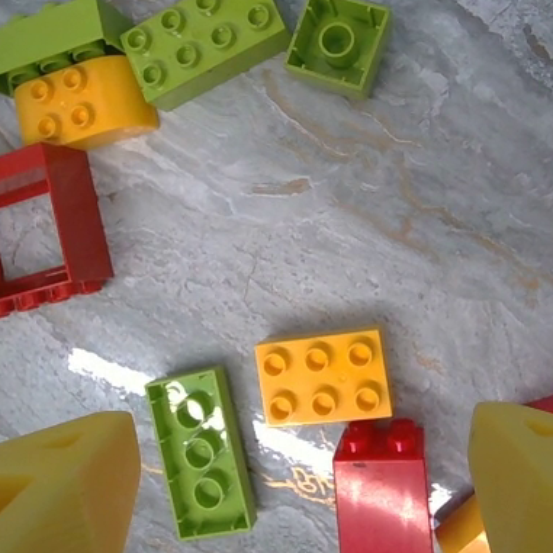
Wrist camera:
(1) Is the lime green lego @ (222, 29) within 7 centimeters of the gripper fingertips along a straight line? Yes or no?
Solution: no
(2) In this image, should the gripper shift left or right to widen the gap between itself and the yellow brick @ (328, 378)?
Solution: left
